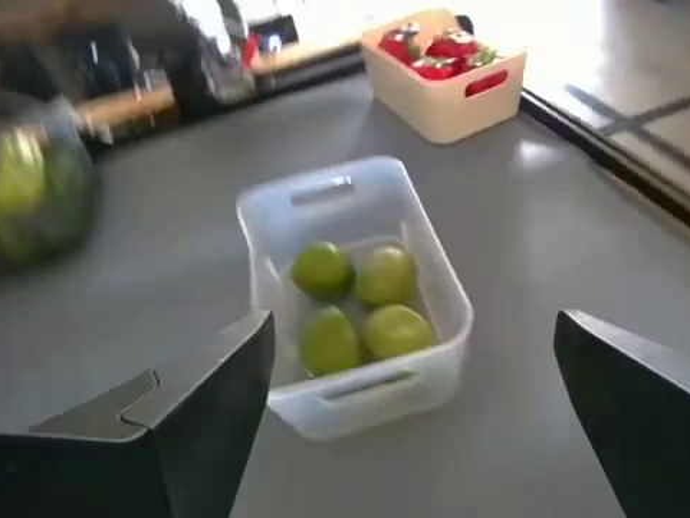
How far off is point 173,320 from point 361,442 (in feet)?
0.694

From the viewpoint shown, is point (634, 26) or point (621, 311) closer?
point (621, 311)

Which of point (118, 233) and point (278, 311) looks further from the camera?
point (118, 233)

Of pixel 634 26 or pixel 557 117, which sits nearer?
pixel 557 117

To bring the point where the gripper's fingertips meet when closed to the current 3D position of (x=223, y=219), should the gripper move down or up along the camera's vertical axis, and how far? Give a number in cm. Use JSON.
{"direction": "up", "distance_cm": 6.1}

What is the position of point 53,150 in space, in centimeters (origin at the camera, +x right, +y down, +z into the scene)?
(-34.1, -12.8, 57.9)

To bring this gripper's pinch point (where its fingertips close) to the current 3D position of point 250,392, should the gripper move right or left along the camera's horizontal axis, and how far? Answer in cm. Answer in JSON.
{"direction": "left", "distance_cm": 3.8}

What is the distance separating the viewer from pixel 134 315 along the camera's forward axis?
1.450 feet

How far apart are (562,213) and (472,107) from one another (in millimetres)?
168

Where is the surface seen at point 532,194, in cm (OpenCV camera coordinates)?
(18.1, -6.2, 43.8)

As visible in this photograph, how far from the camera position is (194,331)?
16.22 inches

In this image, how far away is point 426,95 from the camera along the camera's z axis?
0.492 metres

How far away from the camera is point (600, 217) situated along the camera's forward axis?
0.399 metres

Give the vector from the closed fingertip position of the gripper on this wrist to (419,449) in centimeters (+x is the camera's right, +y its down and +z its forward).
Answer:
(2.8, 10.3, 18.9)

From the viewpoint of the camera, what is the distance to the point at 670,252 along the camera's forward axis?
0.357 m

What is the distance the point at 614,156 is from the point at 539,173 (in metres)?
0.072

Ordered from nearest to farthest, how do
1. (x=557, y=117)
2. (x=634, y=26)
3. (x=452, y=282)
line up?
1. (x=452, y=282)
2. (x=557, y=117)
3. (x=634, y=26)

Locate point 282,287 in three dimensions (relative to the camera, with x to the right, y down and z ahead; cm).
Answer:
(-5.4, 2.5, 42.0)

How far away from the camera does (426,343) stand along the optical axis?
30.6 centimetres

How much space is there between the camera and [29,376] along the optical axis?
16.50 inches

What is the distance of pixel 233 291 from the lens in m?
0.436

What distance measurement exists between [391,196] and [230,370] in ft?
1.097

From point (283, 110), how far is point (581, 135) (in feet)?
1.306

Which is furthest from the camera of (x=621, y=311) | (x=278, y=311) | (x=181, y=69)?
(x=181, y=69)

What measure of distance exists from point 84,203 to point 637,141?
1.942 metres

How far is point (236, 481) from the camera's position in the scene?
0.290 feet

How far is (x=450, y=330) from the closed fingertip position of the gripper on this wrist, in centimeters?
21.6
